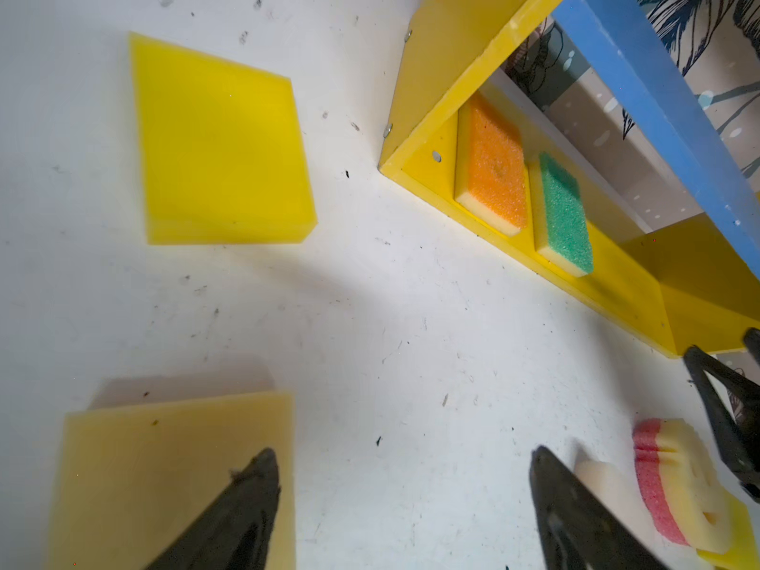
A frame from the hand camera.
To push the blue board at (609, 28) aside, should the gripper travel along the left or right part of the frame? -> right
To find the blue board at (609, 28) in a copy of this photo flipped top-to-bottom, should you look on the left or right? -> right
